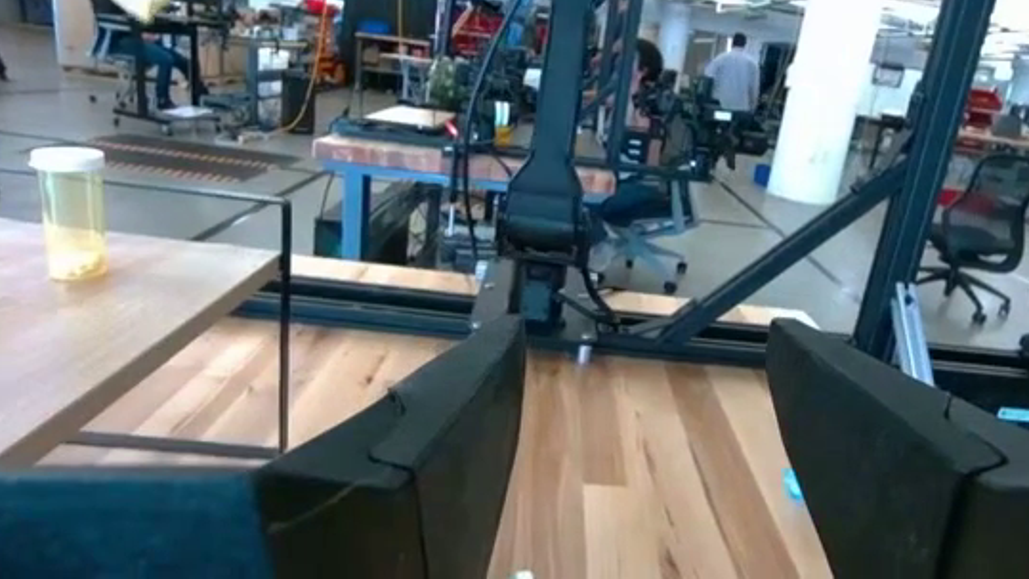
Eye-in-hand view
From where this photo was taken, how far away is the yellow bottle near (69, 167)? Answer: About 29.1 centimeters
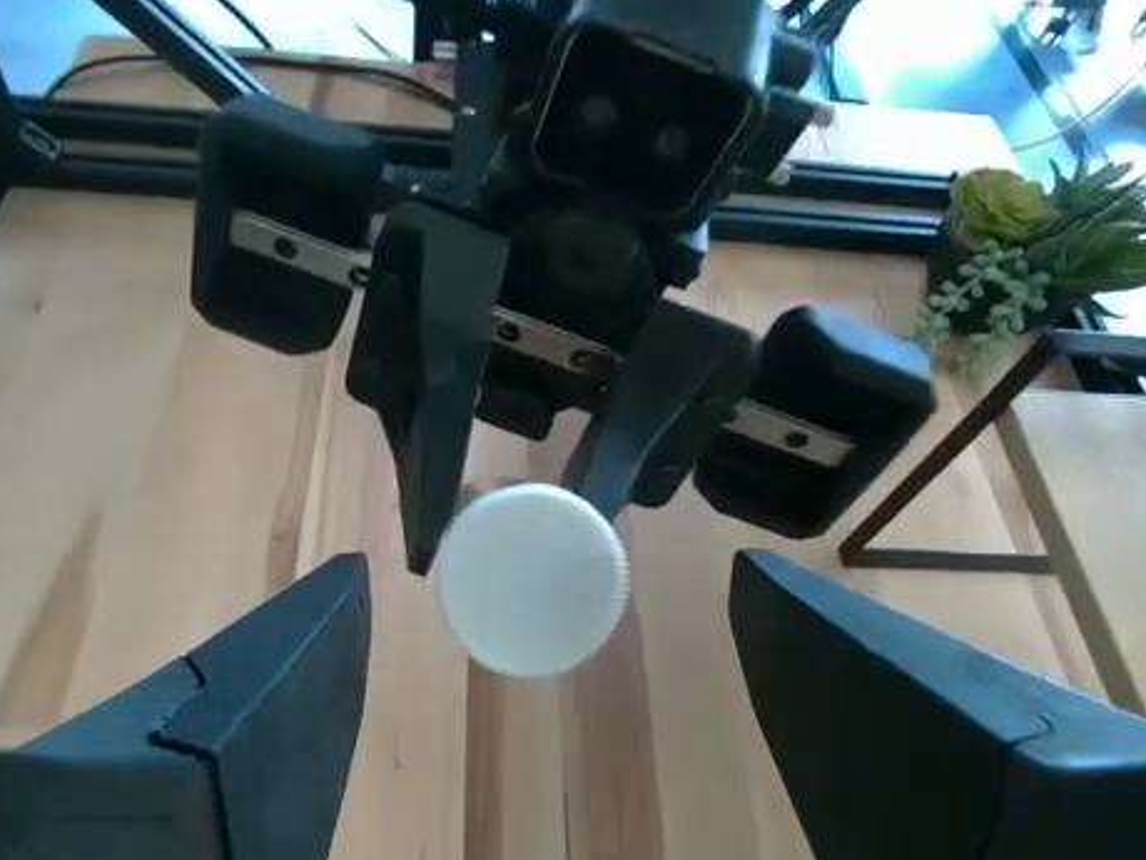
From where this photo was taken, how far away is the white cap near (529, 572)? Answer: About 11.5 centimeters
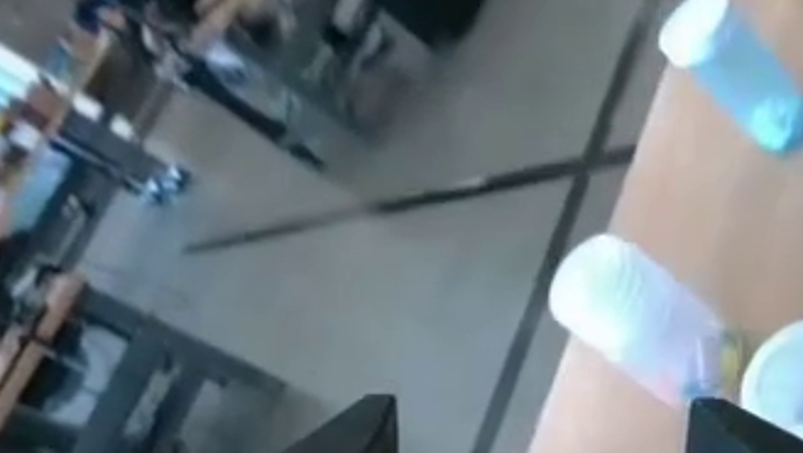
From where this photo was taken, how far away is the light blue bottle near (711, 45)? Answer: About 25.2 centimeters
